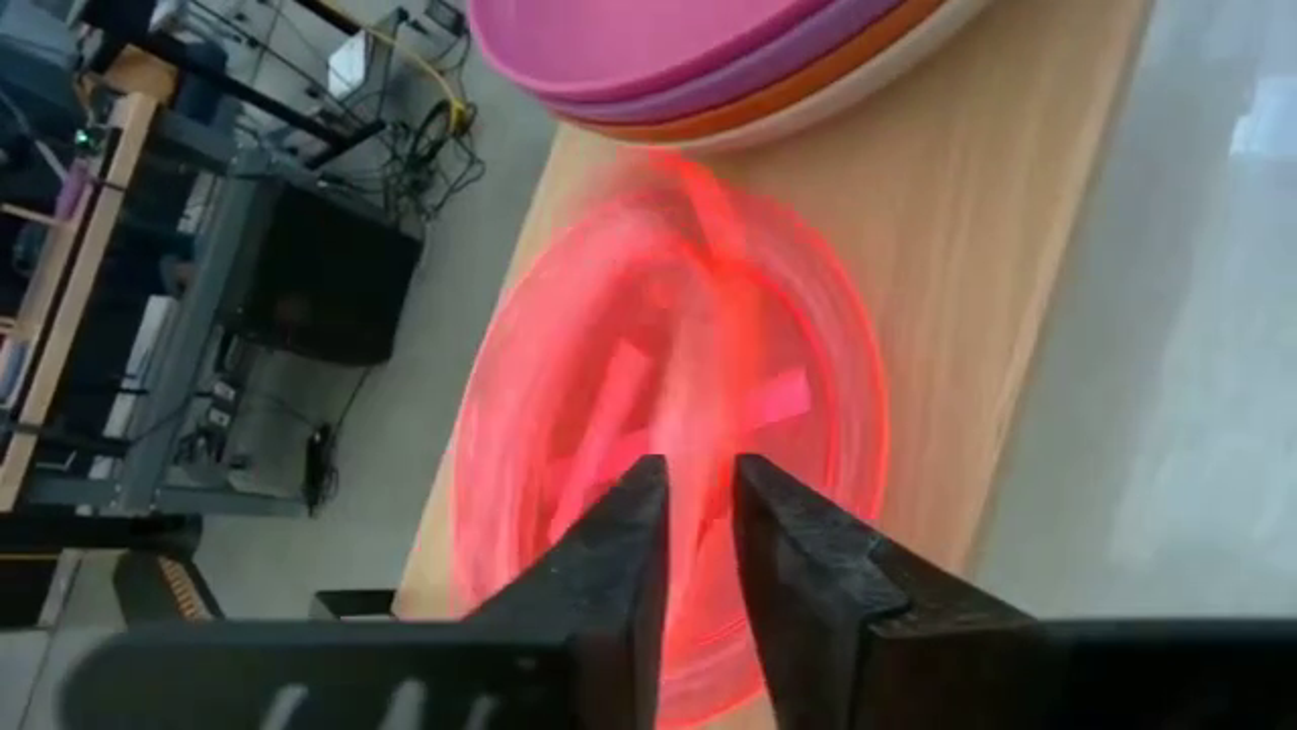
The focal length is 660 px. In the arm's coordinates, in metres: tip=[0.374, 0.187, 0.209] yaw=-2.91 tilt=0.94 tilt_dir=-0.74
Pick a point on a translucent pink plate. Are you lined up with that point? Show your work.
Translucent pink plate: pixel (835, 463)
Going straight down, the gripper lands at: (999, 568)
Gap right in the picture ≈ -0.002 m
Gap up in the picture ≈ 0.015 m
Picture right, in the arm's axes = (cos(yaw), sin(yaw)) = (cos(-2.91), sin(-2.91)) = (-0.973, -0.230)
Picture up, in the arm's axes = (-sin(yaw), cos(yaw)) = (0.230, -0.973)
Move = gap right × picture right + gap up × picture up = -0.002 × (-0.973, -0.230) + 0.015 × (0.230, -0.973) = (0.005, -0.014) m
Goal = tip + move = (0.374, 0.187) + (0.005, -0.014) = (0.379, 0.173) m
Length of the move = √(0.005² + (-0.014)²) = 0.015 m
Lined up (within 0.02 m)? 0.015 < 0.02, so yes
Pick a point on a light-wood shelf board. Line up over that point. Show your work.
Light-wood shelf board: pixel (994, 266)
Going straight down, the gripper lands at: (999, 568)
Gap right in the picture ≈ 0.041 m
Gap up in the picture ≈ 0.055 m
Picture right, in the arm's axes = (cos(yaw), sin(yaw)) = (cos(-2.91), sin(-2.91)) = (-0.973, -0.230)
Picture up, in the arm's axes = (-sin(yaw), cos(yaw)) = (0.230, -0.973)
Move = gap right × picture right + gap up × picture up = 0.041 × (-0.973, -0.230) + 0.055 × (0.230, -0.973) = (-0.027, -0.063) m
Goal = tip + move = (0.374, 0.187) + (-0.027, -0.063) = (0.347, 0.124) m
Length of the move = √((-0.027)² + (-0.063)²) = 0.069 m
Lined up before the move (within 0.02 m)? 0.069 ≥ 0.02, so no
